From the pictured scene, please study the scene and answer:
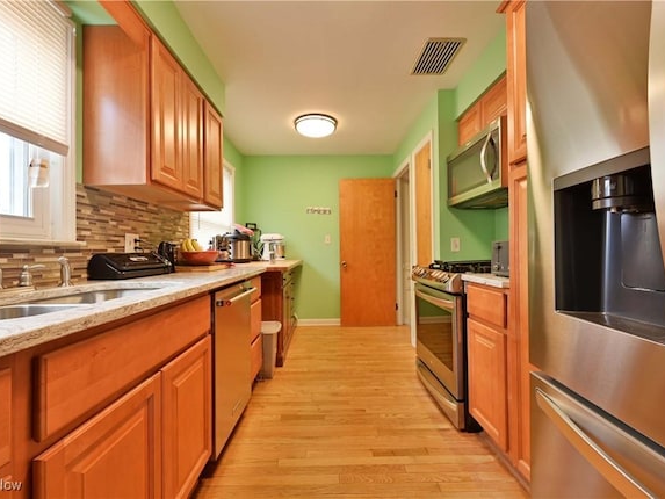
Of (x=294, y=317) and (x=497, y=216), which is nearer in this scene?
(x=497, y=216)

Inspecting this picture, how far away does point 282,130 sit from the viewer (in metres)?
3.60

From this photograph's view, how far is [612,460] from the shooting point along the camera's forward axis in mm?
650

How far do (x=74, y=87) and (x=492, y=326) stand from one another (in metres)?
2.28

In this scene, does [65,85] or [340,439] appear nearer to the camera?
[65,85]

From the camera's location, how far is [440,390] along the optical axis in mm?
2014

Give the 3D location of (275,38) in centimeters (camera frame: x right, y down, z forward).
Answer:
(-37, -137, 203)

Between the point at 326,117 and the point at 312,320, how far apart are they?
8.94 ft

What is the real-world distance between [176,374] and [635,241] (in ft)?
4.49

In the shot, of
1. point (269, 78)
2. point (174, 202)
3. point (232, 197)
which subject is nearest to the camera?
point (174, 202)

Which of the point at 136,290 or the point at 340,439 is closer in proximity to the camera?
the point at 136,290

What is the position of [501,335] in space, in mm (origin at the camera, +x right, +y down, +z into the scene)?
(775, 396, 1448)

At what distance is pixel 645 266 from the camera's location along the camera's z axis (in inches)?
28.1

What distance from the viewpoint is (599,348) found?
69 centimetres

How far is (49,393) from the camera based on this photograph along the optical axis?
575 mm

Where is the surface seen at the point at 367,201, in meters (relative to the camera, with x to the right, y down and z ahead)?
(0.48, -0.68, 4.38)

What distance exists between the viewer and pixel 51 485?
0.58 m

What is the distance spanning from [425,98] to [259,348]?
8.52ft

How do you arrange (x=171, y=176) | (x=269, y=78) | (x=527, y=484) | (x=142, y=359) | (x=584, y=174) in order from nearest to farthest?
(x=584, y=174) → (x=142, y=359) → (x=527, y=484) → (x=171, y=176) → (x=269, y=78)

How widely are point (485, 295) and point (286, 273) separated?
6.88ft

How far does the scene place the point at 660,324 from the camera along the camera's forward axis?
67 cm

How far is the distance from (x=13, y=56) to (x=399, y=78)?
231 centimetres

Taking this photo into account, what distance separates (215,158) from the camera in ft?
7.93
